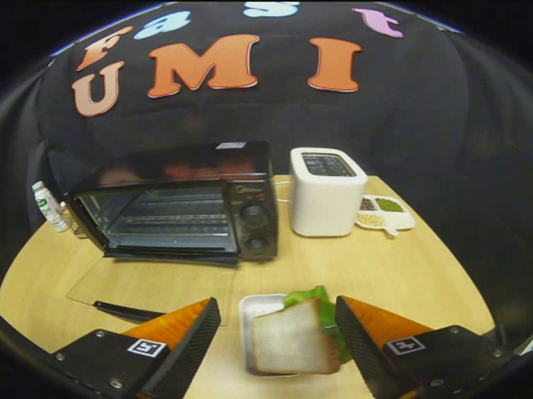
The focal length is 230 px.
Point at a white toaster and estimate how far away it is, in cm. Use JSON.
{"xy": [329, 179], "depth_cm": 35.4}
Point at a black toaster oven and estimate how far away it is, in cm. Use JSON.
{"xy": [140, 223], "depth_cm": 40.4}
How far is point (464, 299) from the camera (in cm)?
28.1
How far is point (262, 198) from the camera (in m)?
0.29
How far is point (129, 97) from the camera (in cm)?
54.7
